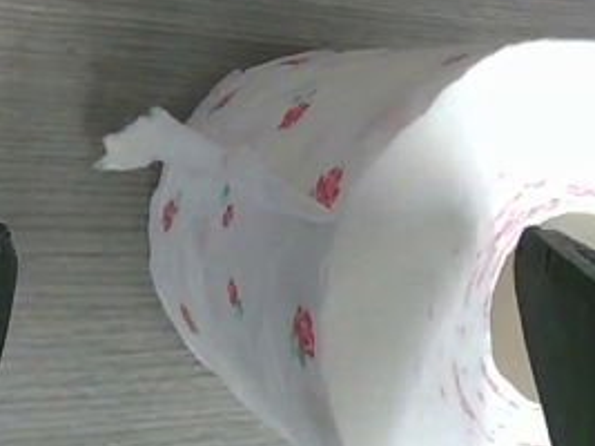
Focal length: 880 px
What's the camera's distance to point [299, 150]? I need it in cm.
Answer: around 17.9 cm
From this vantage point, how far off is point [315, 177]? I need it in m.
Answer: around 0.167 m
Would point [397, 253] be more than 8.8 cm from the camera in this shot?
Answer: yes
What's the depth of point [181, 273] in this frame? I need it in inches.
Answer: around 9.0 in
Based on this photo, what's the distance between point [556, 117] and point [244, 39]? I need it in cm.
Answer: around 11.9 cm
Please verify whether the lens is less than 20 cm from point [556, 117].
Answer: yes
